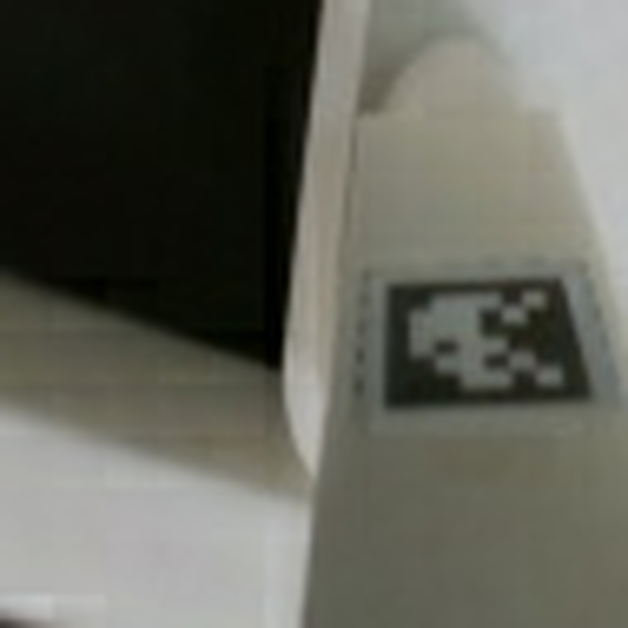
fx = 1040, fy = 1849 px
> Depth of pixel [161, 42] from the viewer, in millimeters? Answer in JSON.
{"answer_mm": 183}
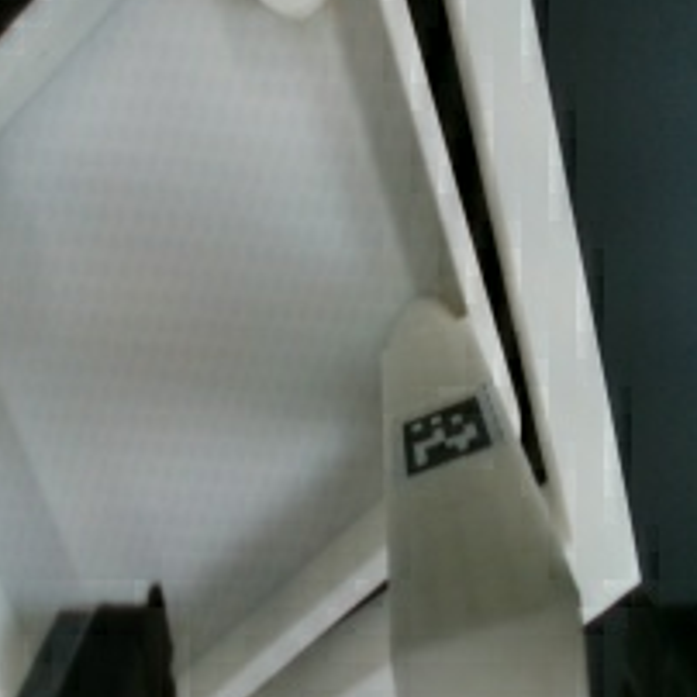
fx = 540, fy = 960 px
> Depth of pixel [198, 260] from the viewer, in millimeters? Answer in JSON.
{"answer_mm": 209}
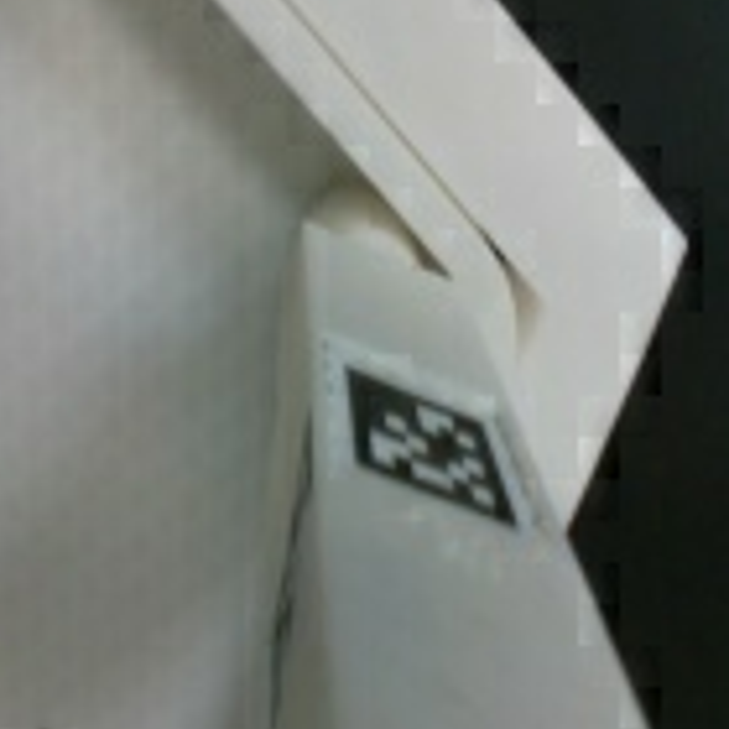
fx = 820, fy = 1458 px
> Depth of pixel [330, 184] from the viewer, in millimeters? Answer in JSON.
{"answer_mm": 177}
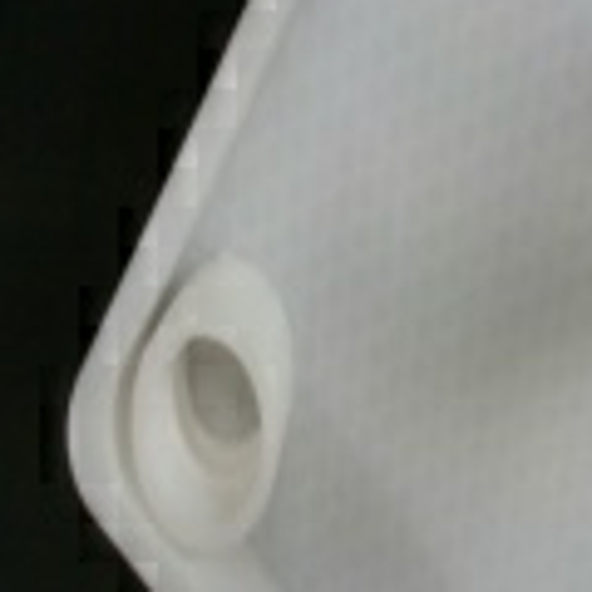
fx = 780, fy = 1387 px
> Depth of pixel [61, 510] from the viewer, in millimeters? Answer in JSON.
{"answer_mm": 217}
